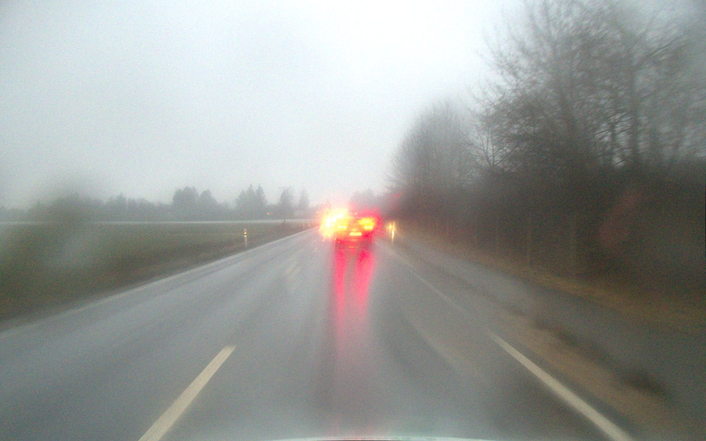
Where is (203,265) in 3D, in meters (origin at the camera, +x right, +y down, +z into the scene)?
(-5.19, 1.56, 19.89)

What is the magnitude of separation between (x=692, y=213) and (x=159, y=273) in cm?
1481

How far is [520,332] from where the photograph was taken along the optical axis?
28.9 feet

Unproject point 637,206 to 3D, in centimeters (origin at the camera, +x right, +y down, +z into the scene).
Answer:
(876, -30, 1865)

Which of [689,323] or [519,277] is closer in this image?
[689,323]

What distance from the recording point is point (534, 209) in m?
26.7

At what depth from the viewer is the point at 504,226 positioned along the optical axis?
3094 centimetres

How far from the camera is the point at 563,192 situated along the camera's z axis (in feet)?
65.4

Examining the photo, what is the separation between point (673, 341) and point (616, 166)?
10737mm

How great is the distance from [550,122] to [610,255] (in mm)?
4450

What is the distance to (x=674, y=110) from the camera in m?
15.6

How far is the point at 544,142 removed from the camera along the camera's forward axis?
19.1m

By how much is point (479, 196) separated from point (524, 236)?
9.64 m

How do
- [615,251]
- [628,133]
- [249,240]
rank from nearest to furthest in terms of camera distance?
1. [628,133]
2. [615,251]
3. [249,240]

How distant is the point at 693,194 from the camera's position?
13352 millimetres

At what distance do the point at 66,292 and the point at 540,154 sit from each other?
1610 centimetres

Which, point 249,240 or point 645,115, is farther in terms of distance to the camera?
point 249,240

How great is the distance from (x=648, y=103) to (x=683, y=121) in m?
2.65

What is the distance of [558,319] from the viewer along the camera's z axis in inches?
352

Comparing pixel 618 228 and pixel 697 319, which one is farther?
pixel 618 228

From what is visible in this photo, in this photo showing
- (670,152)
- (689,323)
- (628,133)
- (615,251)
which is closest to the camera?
(689,323)

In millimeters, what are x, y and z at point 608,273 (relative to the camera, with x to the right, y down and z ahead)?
(8132, 1744, 19308)

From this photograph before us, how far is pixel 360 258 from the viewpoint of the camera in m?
24.5
